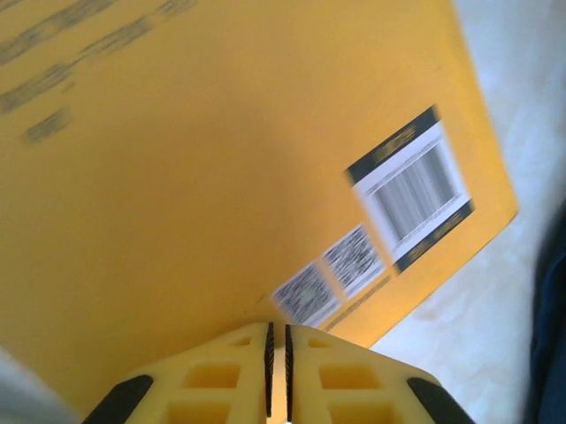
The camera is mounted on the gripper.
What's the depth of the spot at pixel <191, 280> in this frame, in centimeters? 8.5cm
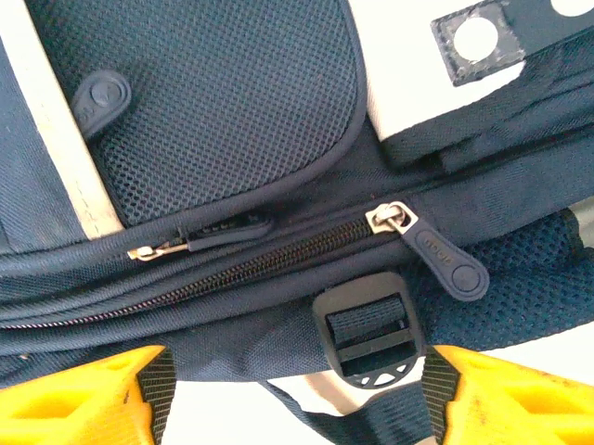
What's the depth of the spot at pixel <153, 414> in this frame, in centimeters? 8.2cm
